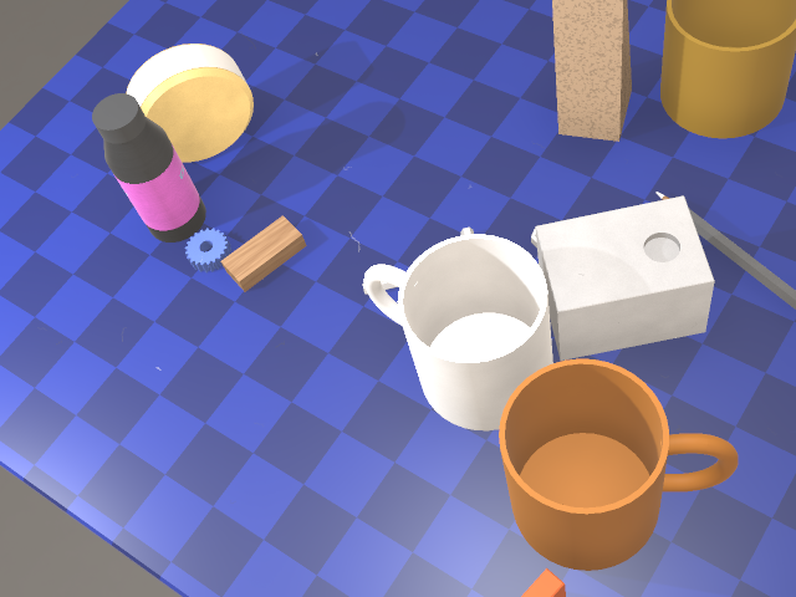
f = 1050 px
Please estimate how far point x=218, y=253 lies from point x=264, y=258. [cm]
3.5 cm.

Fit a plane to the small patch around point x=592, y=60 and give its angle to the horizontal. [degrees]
90 degrees.

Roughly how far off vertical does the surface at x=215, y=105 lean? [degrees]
0 degrees.

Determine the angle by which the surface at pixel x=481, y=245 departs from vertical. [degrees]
1 degree.

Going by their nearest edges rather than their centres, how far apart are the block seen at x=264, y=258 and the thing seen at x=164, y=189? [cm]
4.3 cm.

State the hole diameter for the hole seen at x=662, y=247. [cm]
2.1 cm.

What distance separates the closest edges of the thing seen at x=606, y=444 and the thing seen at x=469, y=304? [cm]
1.9 cm.

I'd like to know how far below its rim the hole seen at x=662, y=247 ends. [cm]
0.5 cm.

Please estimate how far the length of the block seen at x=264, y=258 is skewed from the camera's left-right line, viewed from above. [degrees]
39 degrees.

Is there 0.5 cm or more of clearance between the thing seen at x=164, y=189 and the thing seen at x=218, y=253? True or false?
True.

